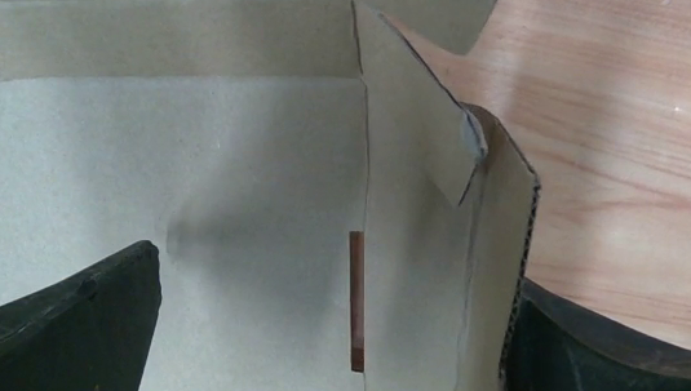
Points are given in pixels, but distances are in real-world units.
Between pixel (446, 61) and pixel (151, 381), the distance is 14.0 centimeters.
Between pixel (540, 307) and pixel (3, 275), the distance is 16.9 centimeters.
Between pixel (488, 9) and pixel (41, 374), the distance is 12.4 centimeters.
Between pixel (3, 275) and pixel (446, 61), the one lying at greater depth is pixel (3, 275).
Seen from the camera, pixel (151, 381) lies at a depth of 18.6 centimeters.
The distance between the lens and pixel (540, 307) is 9.9 centimeters.
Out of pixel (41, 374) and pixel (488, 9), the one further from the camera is pixel (488, 9).
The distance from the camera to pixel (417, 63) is 13.8 centimeters.
